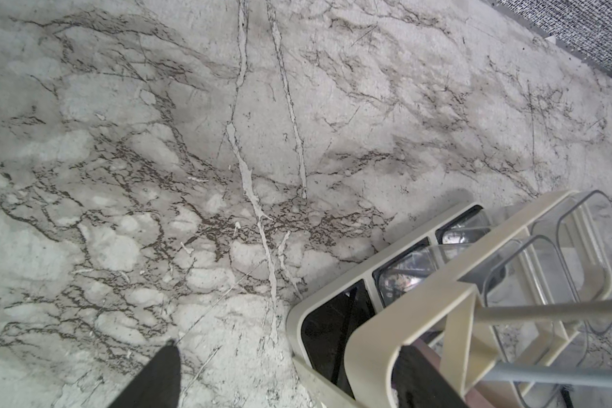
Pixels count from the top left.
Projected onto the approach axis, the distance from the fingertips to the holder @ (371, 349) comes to four centimetres.
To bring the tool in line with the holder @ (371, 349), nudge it right.
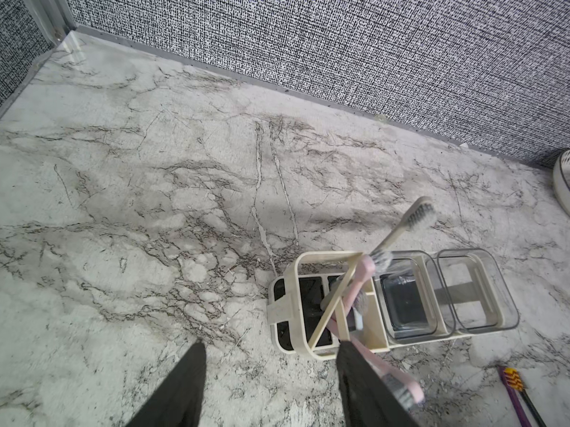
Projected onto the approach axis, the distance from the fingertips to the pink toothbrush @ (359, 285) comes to eight centimetres.
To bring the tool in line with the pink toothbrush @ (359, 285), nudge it right.
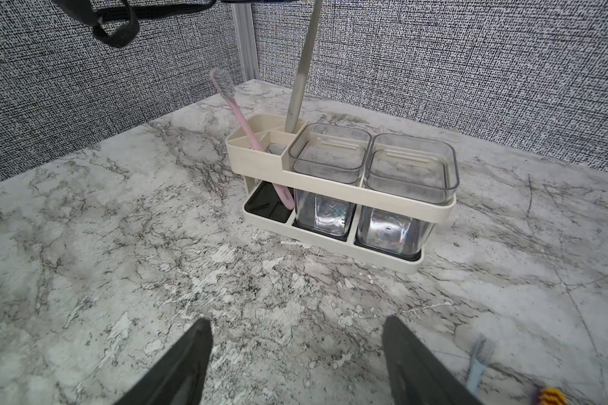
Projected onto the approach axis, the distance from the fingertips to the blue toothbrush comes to six centimetres.
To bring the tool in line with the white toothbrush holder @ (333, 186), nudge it right.
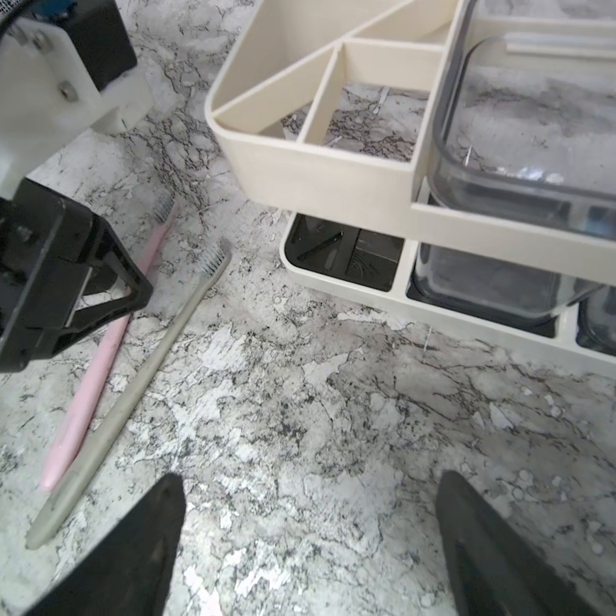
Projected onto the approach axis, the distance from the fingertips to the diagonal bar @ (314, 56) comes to seven centimetres.
